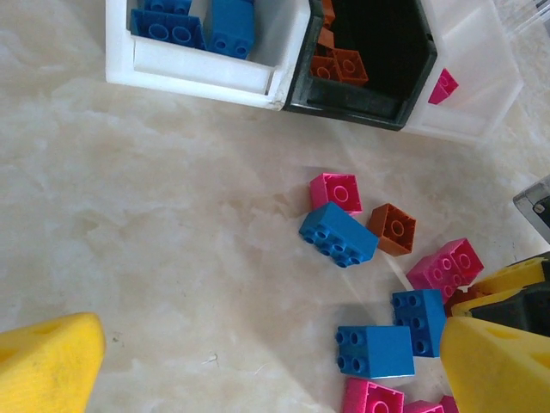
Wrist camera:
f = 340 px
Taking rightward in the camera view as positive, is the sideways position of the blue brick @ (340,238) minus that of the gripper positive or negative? Positive.
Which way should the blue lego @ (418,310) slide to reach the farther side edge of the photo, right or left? Left.
